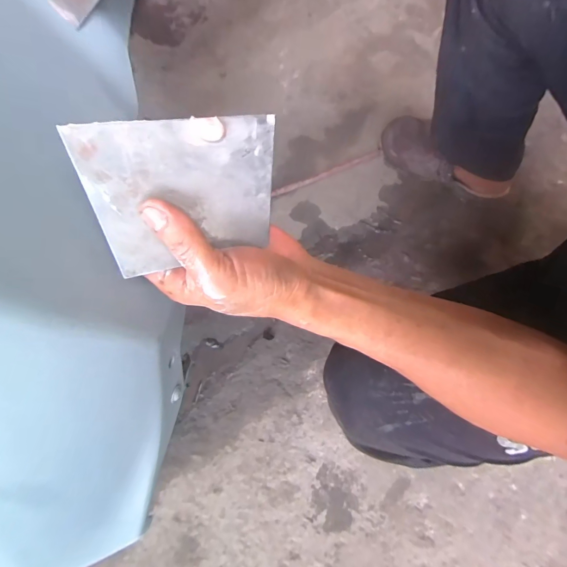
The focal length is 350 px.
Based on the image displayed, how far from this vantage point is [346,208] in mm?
702

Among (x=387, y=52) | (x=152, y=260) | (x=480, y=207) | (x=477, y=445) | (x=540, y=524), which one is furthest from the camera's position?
(x=387, y=52)

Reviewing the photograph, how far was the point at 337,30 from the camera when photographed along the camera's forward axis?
802 millimetres

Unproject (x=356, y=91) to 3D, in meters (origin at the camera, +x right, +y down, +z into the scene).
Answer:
(0.164, -0.431, 0.774)

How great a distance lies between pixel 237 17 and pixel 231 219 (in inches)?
31.22

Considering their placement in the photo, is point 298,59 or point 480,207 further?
point 298,59

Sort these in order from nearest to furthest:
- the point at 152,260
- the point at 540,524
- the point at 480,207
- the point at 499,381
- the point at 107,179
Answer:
the point at 107,179, the point at 152,260, the point at 499,381, the point at 540,524, the point at 480,207

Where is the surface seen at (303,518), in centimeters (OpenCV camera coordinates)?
(3.1, 36.9, 54.2)

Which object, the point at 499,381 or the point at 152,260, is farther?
the point at 499,381

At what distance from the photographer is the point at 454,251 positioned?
0.672m

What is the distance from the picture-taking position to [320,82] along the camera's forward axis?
0.780 metres

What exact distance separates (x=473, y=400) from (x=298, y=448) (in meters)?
0.389

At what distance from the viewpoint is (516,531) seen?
519 mm

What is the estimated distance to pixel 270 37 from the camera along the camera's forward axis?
2.611ft

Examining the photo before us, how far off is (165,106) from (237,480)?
2.424ft

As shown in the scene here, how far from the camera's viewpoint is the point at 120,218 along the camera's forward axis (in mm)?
207

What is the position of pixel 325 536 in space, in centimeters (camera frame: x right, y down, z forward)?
(6.6, 39.3, 53.6)

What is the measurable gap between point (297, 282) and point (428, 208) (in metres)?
0.564

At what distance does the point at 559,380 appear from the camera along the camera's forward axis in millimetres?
252

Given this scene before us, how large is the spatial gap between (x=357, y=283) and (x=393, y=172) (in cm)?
53.6

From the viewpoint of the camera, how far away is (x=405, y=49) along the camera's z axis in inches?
30.72

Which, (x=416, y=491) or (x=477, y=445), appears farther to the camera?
(x=416, y=491)

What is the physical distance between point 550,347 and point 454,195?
516mm
